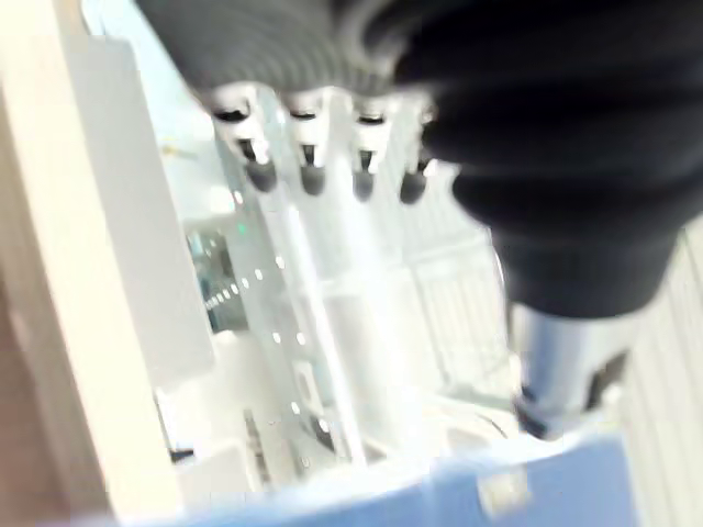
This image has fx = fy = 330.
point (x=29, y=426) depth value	181 millimetres
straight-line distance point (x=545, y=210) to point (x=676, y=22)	64 millimetres
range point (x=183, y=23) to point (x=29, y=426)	223 millimetres
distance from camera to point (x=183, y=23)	107 millimetres
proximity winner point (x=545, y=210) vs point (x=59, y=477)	Point (x=545, y=210)
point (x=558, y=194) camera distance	88 millimetres
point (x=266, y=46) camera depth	104 millimetres
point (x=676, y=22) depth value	86 millimetres
